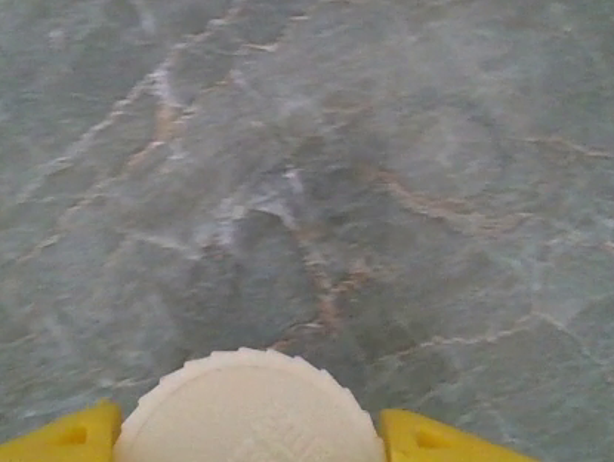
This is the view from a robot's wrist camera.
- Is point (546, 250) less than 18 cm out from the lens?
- Yes
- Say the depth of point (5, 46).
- 11.1 cm
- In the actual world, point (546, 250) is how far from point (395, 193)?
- 3.0 cm
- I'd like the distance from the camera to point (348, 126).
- 11.2 cm
